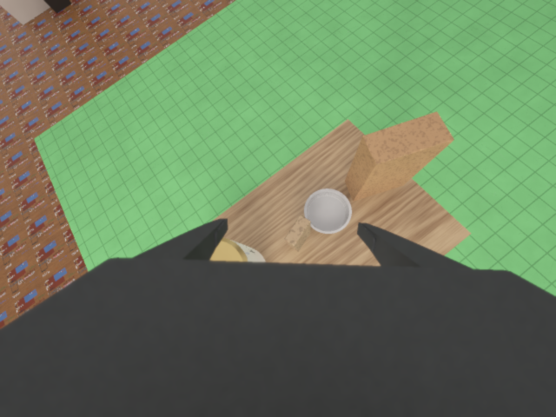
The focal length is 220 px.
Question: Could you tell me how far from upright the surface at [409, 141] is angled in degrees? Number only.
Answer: 90

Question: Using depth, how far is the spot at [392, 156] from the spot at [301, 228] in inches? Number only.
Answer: 4.6

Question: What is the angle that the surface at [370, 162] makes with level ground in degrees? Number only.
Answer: 89

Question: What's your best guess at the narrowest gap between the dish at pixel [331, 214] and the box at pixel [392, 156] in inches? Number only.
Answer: 0.4

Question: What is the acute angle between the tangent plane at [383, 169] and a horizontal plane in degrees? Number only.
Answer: 90

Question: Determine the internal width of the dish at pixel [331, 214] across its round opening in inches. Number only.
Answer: 2.4

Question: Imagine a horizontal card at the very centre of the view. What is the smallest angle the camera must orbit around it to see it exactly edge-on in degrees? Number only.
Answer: 73

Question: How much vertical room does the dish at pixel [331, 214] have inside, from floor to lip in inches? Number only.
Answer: 0.6

